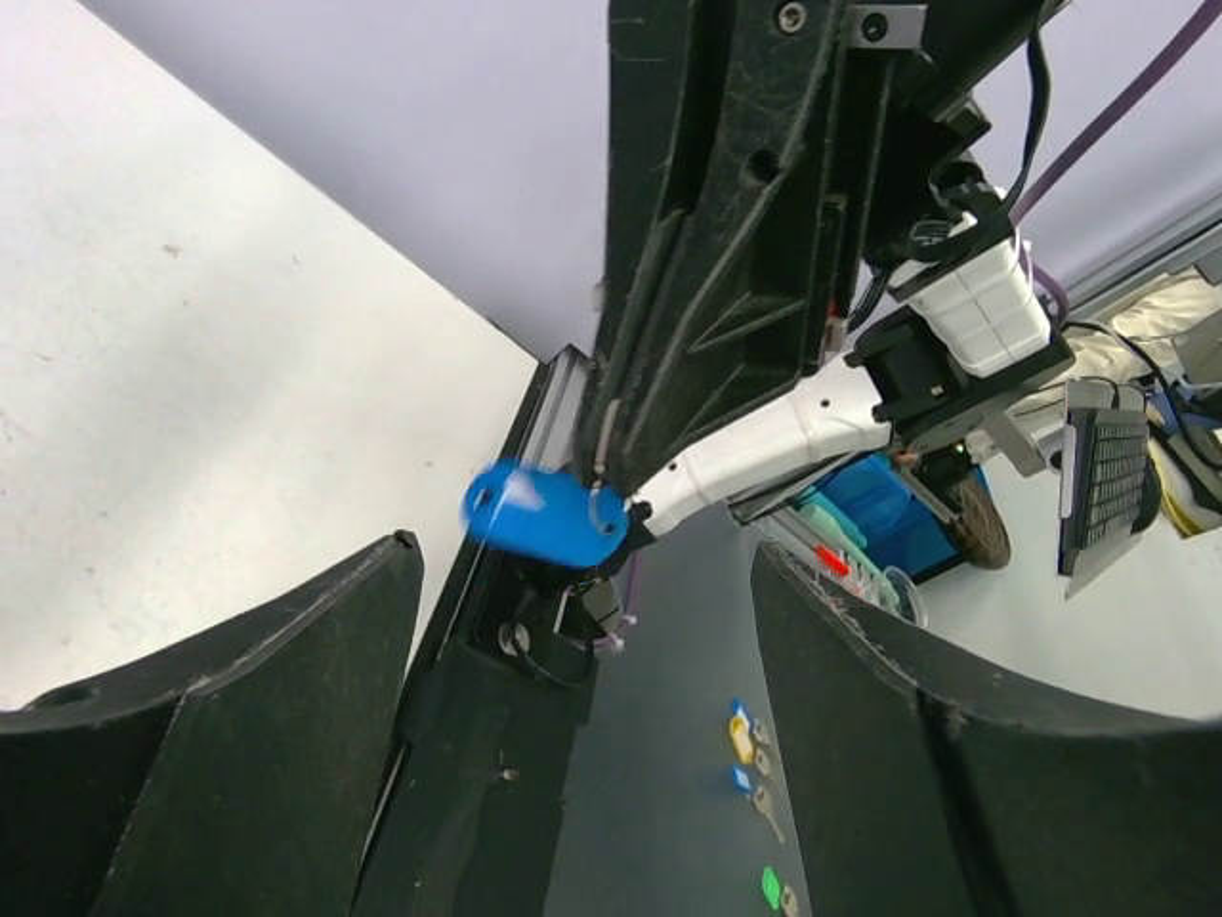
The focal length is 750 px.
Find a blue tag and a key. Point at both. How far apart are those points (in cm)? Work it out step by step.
Blue tag: pixel (524, 511), depth ≈ 16.1 cm
Key: pixel (760, 797), depth ≈ 71.7 cm
Difference across the image ≈ 34.9 cm
Depth difference = 71.7 - 16.1 = 55.6 cm
Straight-line distance = √(difference across the image² + depth difference²) = √(34.9² + 55.6²) = 65.6 cm
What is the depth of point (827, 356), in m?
0.23
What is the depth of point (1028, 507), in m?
2.36
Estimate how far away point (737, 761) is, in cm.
72.4
